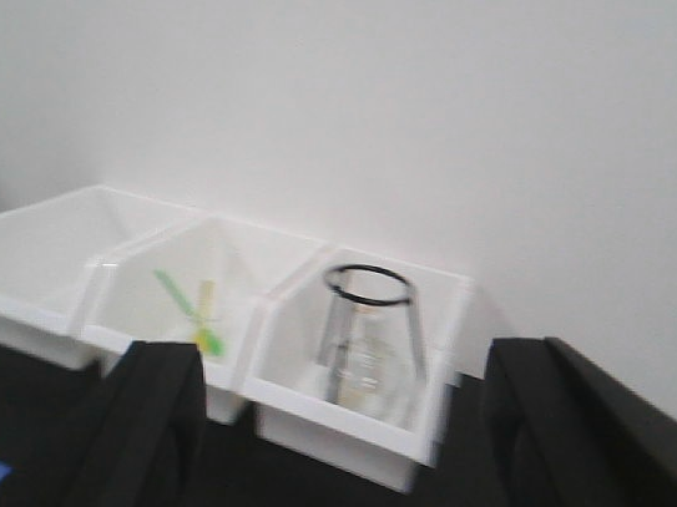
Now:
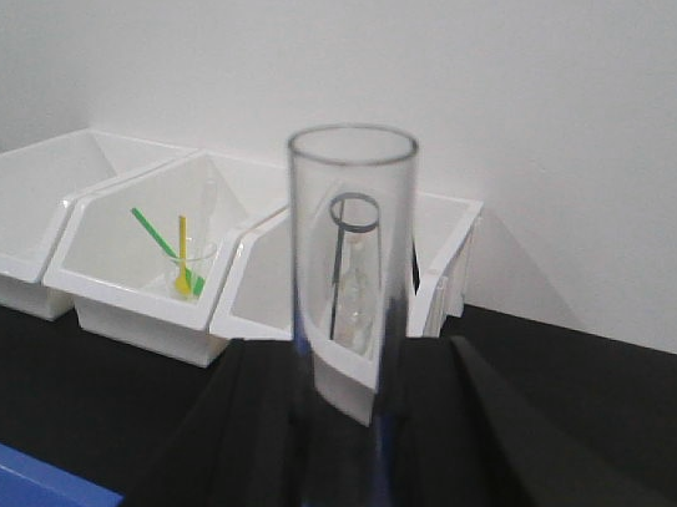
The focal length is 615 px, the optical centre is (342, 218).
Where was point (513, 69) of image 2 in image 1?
[505, 164]
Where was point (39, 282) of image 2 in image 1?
[70, 335]
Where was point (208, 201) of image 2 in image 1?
[217, 260]
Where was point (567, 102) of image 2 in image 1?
[551, 196]
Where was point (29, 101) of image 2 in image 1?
[45, 155]
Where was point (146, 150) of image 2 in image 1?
[159, 209]
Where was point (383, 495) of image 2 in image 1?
out of view
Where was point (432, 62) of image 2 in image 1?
[434, 152]
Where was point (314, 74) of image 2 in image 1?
[326, 153]
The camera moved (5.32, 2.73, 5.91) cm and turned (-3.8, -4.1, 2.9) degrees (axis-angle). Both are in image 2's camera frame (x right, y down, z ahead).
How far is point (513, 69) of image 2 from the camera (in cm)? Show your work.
In image 1: (505, 164)
Lens distortion: small
Corrected for the turn = (505, 164) rotated by (3.8, 4.1, -2.9) degrees = (551, 111)
Disparity in y = 111 - 69 = 42 px
Pixels from centre = 111 - 218 = -107 px
Depth = (focal length * move down - pixels from centre * move ahead) / disparity = (615 * 2.73 - (-107) * 5.91) / 42 = (1678.95 - (-632.37)) / 42 = 2311.32 / 42 = 55.0 cm
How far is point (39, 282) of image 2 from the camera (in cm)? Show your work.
In image 1: (70, 335)
Lens distortion: small
Corrected for the turn = (70, 335) rotated by (3.8, 4.1, -2.9) degrees = (129, 303)
Disparity in x = 129 - 39 = 90 px
Pixels from centre = 129 - 342 = -213 px
Depth = (focal length * move right - pixels from centre * move ahead) / disparity = (615 * 5.32 - (-213) * 5.91) / 90 = (3271.8 - (-1258.83)) / 90 = 4530.63 / 90 = 50.3 cm
